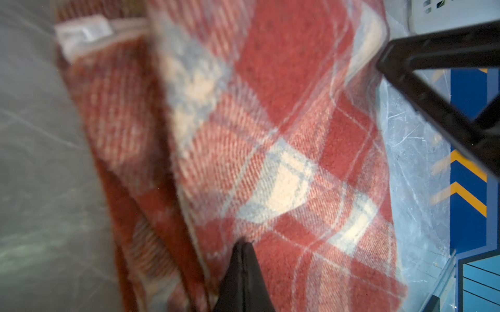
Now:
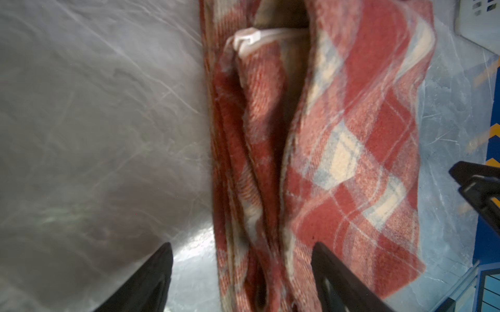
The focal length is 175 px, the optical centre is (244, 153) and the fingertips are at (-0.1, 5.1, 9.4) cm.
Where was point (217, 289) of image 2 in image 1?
out of view
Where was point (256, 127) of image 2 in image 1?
[131, 172]
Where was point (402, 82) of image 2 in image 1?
[355, 84]
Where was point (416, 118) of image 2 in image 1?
[377, 122]
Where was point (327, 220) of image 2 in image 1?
[280, 256]
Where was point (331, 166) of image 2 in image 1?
[270, 197]
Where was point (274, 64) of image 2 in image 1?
[137, 73]
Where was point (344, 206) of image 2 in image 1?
[299, 239]
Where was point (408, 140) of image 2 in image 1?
[371, 148]
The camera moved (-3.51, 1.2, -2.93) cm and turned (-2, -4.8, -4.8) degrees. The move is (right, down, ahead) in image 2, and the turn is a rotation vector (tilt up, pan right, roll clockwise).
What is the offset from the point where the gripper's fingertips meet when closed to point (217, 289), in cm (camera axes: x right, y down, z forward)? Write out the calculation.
Same point in image 1: out of view, so can't triangulate
Depth by eye ≈ 12.4 cm
Right of the camera ≈ -1.8 cm
Down from the camera ≈ 9.1 cm
From the fingertips = (right, down, depth) − fingertips = (-1.8, 9.1, 12.4) − (-0.1, 5.1, 9.4) = (-1.7, 4.0, 3.0) cm
Is that point where the fingertips would close? no
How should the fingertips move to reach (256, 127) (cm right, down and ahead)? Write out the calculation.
Same point in image 1: (131, 172)
Lens distortion: small
Corrected for the turn = (131, 172) rotated by (2, 4.8, 4.8) degrees = (150, 157)
Disparity in x = 150 − 256 = -106 px
Pixels from centre = 150 − 244 = -94 px
Depth = (focal length × move right − pixels from centre × move ahead) / disparity = (175 × (-3.51) − (-94) × (-2.93)) / (-106) = (-614.25 − 275.42) / (-106) = -889.67 / (-106) = 8.4 cm
Right of the camera = (x − centre x) × depth / focal length = (256 − 244) × 8.4 / 175 = 0.6 cm
Down from the camera = (y − centre y) × depth / focal length = (127 − 153) × 8.4 / 175 = -1.2 cm
From the fingertips = (right, down, depth) − fingertips = (0.6, -1.2, 8.4) − (-0.1, 5.1, 9.4) = (0.7, -6.3, -1.0) cm
Is that point where the fingertips would close? no
